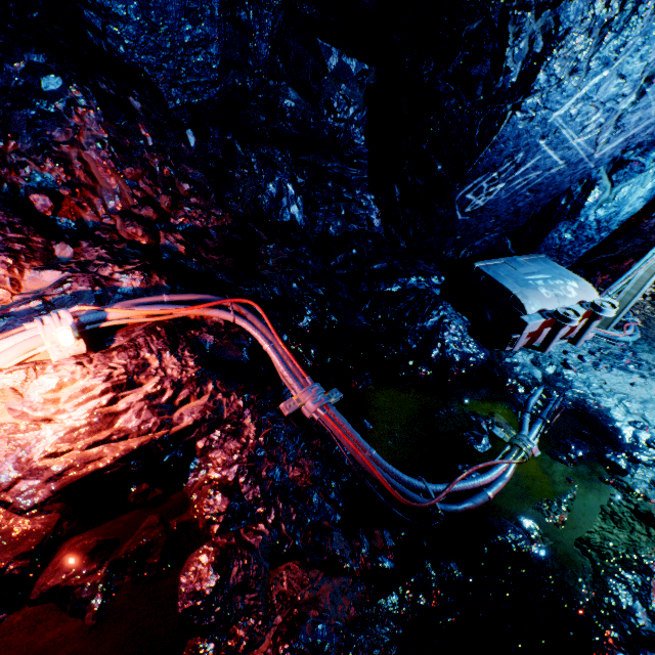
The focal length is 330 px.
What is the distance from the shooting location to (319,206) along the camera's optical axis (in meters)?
4.34

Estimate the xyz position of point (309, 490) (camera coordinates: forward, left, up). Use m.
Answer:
(2.21, 0.12, -1.10)

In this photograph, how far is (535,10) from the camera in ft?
7.95

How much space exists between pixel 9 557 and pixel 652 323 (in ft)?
26.8

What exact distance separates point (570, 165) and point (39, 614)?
5.98 m

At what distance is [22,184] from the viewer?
2809 mm

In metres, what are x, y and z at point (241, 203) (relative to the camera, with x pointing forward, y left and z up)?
(3.55, 0.94, 1.35)

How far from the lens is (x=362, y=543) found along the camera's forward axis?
2.00m

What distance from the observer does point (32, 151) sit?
2.76m

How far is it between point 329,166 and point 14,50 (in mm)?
2850

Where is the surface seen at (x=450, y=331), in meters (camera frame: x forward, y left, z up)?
(3.96, -1.49, -0.04)

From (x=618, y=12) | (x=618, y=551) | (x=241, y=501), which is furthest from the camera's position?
(x=618, y=12)

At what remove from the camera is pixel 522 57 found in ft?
9.14

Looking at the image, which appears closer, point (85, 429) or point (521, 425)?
point (85, 429)

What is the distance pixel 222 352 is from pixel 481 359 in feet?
9.84

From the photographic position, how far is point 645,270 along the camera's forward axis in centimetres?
438

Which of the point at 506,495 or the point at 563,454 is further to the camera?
the point at 563,454

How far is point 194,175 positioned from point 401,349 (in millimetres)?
2868

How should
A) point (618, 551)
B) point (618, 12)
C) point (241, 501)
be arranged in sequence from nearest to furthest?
point (241, 501), point (618, 551), point (618, 12)

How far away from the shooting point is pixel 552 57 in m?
2.73

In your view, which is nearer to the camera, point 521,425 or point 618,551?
point 618,551

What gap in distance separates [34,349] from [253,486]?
5.87ft

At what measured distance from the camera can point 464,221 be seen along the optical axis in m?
4.61
